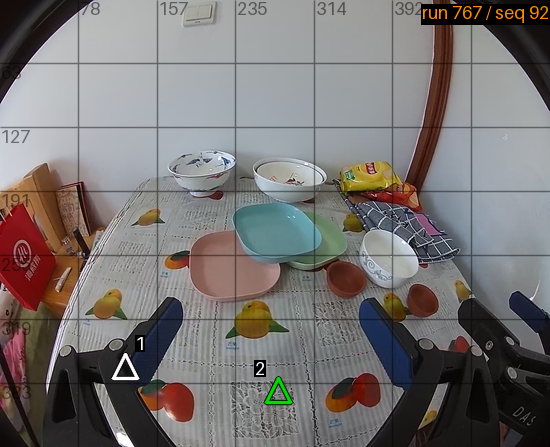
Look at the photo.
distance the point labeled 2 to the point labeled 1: 22.3 centimeters
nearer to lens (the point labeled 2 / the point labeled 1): the point labeled 1
